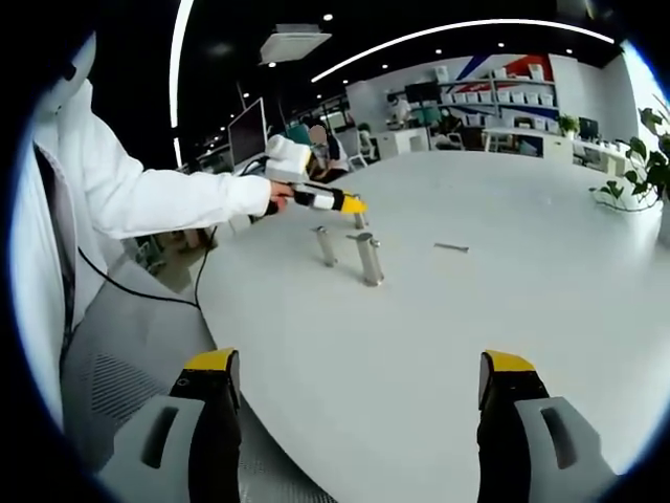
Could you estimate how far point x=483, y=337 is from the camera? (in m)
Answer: About 0.166 metres
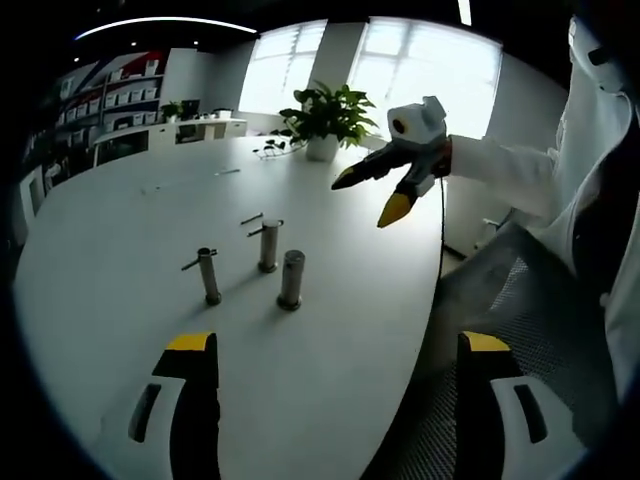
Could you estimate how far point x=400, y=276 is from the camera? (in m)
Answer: About 0.312 metres
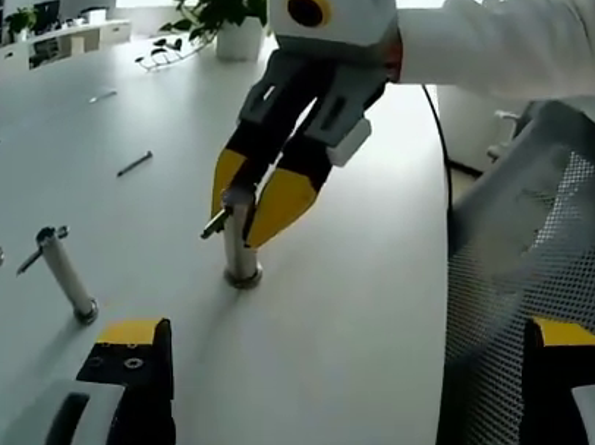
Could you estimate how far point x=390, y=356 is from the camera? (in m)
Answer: About 0.168 metres
